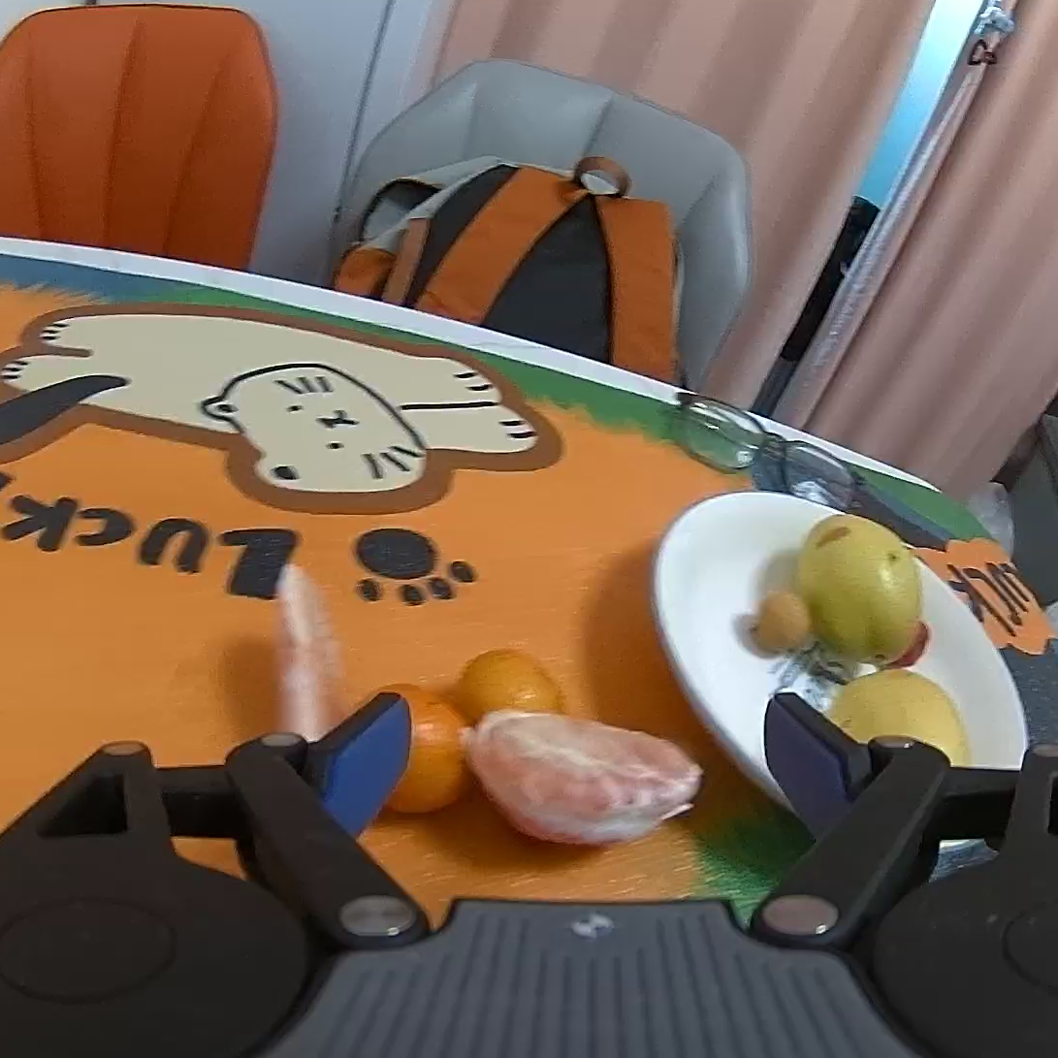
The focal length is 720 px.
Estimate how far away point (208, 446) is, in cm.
31.4
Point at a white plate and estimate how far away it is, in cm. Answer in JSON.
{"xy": [728, 549], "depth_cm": 34.8}
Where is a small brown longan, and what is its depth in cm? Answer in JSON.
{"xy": [782, 628], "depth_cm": 32.6}
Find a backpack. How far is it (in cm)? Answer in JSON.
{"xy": [524, 251], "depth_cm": 68.4}
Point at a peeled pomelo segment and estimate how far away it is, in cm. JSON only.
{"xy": [572, 782], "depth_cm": 20.1}
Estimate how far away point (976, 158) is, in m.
1.302
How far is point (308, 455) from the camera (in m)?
0.334
